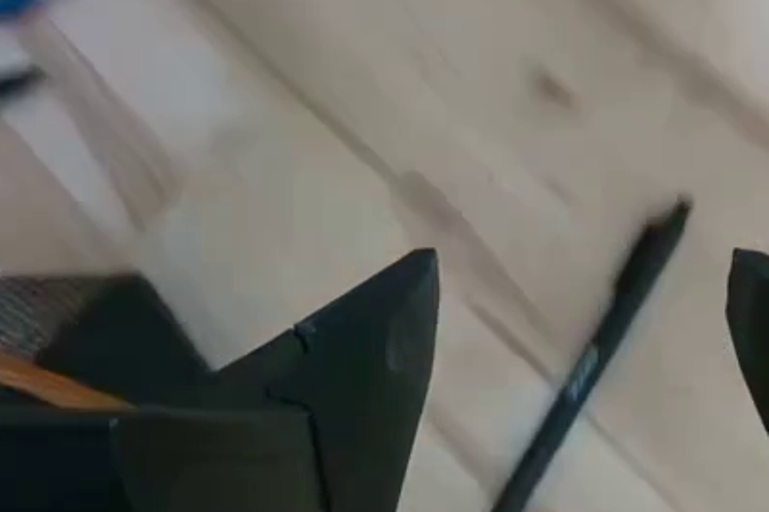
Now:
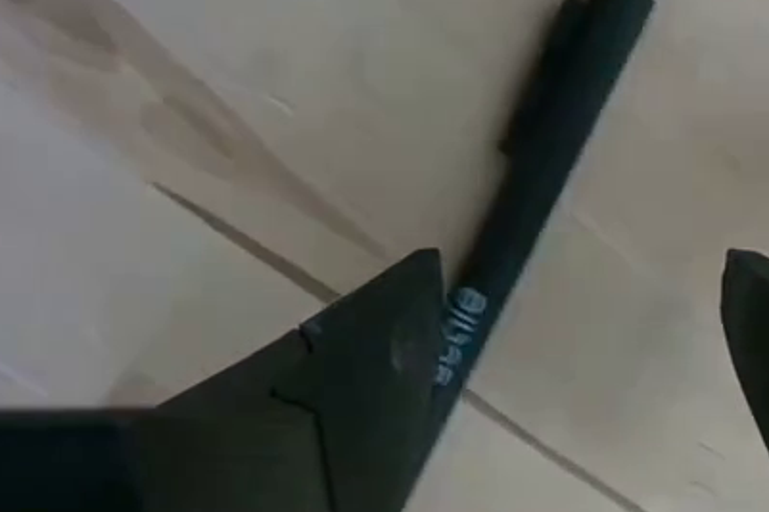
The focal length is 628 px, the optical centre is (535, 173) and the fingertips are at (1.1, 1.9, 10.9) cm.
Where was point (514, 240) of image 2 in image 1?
[618, 325]
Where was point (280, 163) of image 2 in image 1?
[517, 284]
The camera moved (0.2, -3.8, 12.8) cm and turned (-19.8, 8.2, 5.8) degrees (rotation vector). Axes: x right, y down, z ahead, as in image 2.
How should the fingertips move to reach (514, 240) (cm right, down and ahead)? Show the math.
Match in image 1: (618, 325)
Lens distortion: small
Without the rotation = (618, 325) rotated by (19.8, -8.2, -5.8) degrees = (530, 100)
Disparity in y = 100 - 240 = -140 px
Pixels from centre = 100 - 173 = -73 px
Depth = (focal length × move down - pixels from centre × move ahead) / disparity = (628 × (-3.8) - (-73) × 12.8) / (-140) = (-2386.4 - (-934.4)) / (-140) = -1452 / (-140) = 10.4 cm
Right of the camera = (x - centre x) × depth / focal length = (514 - 535) × 10.4 / 628 = -0.3 cm
Down from the camera = (y - centre y) × depth / focal length = (240 - 173) × 10.4 / 628 = 1.1 cm
From the fingertips = (right, down, depth) - fingertips = (-0.3, 1.1, 10.4) - (1.1, 1.9, 10.9) = (-1.4, -0.8, -0.5) cm
If I closed now, would that point be between the fingertips? yes
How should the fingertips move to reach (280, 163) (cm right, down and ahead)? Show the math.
Match in image 1: (517, 284)
Lens distortion: small
Without the rotation = (517, 284) rotated by (19.8, -8.2, -5.8) degrees = (426, 71)
Disparity in x = 426 - 280 = 146 px
Pixels from centre = 426 - 535 = -109 px
Depth = (focal length × move right - pixels from centre × move ahead) / disparity = (628 × 0.2 - (-109) × 12.8) / 146 = (125.6 - (-1395.2)) / 146 = 1520.8 / 146 = 10.4 cm
Right of the camera = (x - centre x) × depth / focal length = (280 - 535) × 10.4 / 628 = -4.2 cm
Down from the camera = (y - centre y) × depth / focal length = (163 - 173) × 10.4 / 628 = -0.2 cm
From the fingertips = (right, down, depth) - fingertips = (-4.2, -0.2, 10.4) - (1.1, 1.9, 10.9) = (-5.3, -2.1, -0.5) cm
If I closed now, would that point be between the fingertips? no
